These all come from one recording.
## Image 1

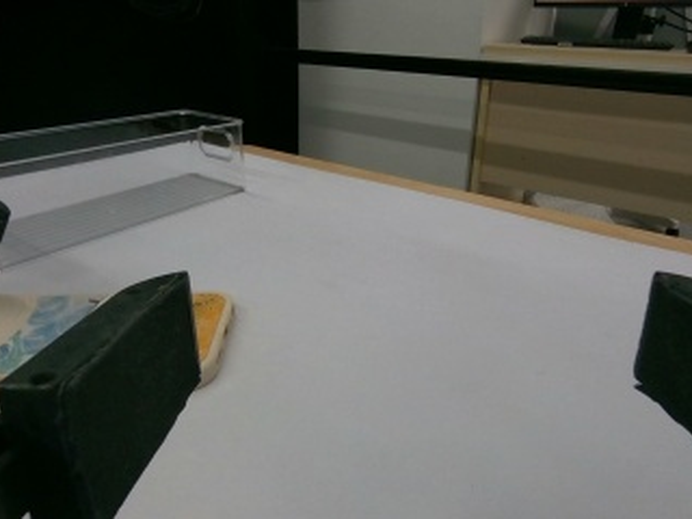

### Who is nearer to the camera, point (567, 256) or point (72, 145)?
Point (567, 256).

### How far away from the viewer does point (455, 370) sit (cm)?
Around 24.5 cm.

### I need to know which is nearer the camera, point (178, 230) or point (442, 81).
Point (178, 230).

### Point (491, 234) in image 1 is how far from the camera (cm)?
Around 40.6 cm.

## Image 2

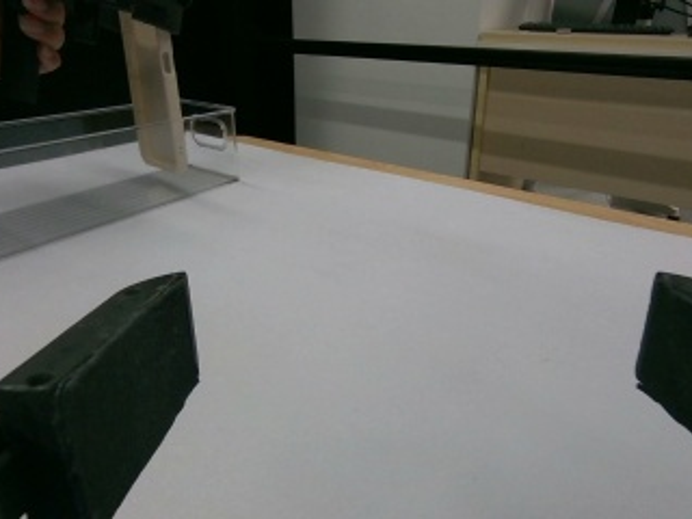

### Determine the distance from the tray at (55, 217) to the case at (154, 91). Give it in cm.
Around 14.7 cm.

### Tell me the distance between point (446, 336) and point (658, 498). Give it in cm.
Around 11.7 cm.

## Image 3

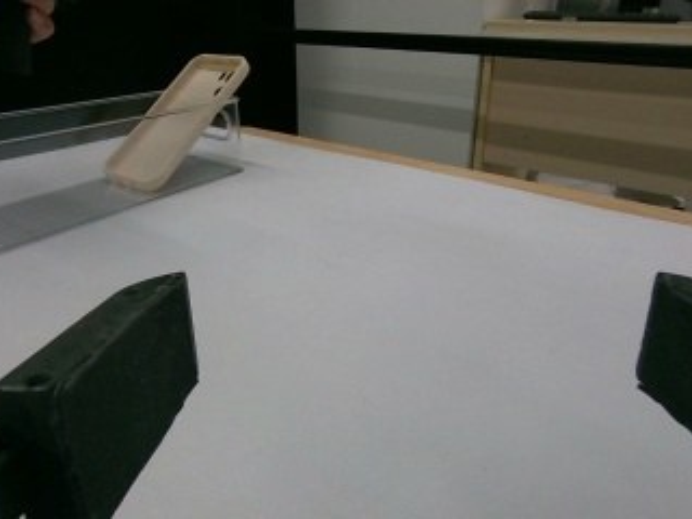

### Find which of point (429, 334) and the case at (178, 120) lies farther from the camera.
The case at (178, 120).

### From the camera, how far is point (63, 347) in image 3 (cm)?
Around 6.6 cm.

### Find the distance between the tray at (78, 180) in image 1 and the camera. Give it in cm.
Around 37.4 cm.

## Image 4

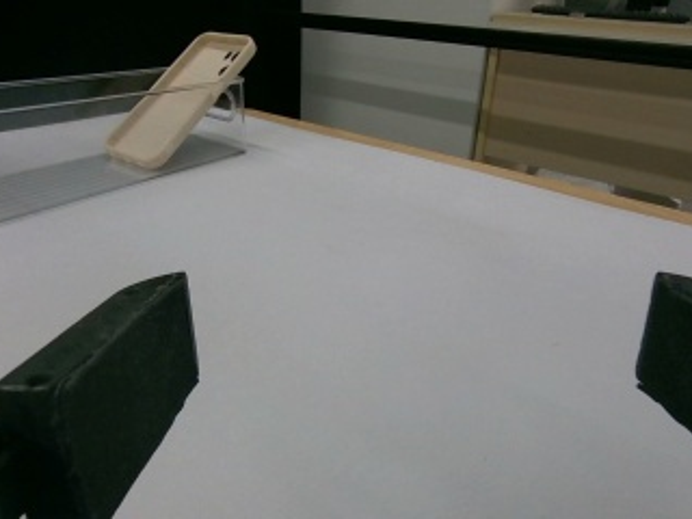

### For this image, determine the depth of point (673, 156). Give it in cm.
Around 123.4 cm.

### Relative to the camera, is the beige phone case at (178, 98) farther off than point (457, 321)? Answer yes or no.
Yes.

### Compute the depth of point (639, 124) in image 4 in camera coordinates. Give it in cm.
Around 125.2 cm.

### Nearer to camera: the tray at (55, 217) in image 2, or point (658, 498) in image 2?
Point (658, 498) in image 2.

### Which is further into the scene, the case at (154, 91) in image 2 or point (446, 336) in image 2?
The case at (154, 91) in image 2.

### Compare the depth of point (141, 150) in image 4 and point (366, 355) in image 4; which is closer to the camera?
Point (366, 355) in image 4.

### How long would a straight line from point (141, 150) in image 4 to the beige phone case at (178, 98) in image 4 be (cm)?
Around 5.8 cm.

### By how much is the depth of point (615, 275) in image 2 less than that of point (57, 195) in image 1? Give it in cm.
5.7 cm.

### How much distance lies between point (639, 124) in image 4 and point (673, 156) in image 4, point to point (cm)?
Around 12.9 cm.

